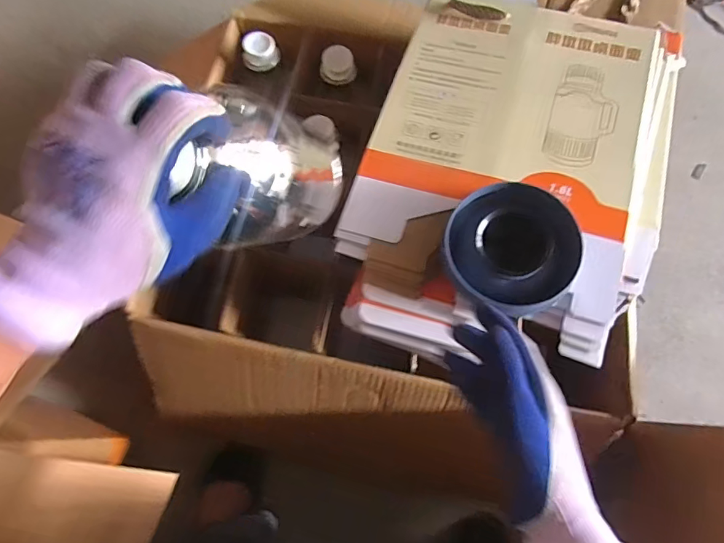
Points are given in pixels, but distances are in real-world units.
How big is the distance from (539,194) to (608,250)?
96mm

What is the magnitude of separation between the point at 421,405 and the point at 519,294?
0.195 metres

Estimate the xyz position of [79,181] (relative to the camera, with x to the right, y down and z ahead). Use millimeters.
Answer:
(-131, -42, 214)

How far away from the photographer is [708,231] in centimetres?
86.2

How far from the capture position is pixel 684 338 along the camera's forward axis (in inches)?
30.78

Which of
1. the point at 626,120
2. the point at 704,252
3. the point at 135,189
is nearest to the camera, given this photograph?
the point at 135,189

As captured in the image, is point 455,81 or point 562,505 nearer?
point 562,505

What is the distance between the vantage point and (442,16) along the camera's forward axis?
0.596 metres

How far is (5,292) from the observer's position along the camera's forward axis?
21.9 centimetres

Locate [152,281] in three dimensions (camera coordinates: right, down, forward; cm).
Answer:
(-11.2, 0.5, 24.7)

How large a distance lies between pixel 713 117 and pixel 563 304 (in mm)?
768

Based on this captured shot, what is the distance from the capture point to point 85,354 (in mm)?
810

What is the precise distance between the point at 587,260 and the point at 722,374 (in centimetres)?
52.2

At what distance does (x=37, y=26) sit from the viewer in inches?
46.17

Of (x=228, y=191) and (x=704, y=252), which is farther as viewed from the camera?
(x=704, y=252)

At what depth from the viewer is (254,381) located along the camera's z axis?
0.585 meters

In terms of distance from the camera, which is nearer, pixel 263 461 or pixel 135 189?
pixel 135 189

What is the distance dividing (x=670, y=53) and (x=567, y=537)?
1.950 ft

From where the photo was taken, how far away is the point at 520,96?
1.777 feet

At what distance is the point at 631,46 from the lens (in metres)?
0.556

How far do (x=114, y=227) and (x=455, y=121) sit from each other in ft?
1.370

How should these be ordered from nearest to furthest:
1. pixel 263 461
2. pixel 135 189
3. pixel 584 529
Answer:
pixel 135 189 < pixel 584 529 < pixel 263 461

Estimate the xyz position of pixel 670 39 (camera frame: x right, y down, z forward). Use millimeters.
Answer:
(392, -295, 587)
